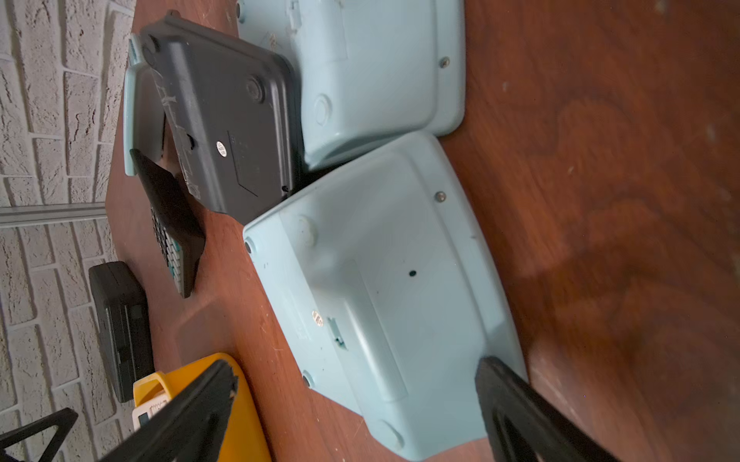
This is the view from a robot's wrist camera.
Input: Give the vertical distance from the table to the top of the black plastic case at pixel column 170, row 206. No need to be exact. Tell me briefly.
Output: Its top is 4 cm up.
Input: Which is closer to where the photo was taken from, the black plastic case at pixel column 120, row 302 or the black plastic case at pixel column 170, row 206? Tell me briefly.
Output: Looks like the black plastic case at pixel column 170, row 206.
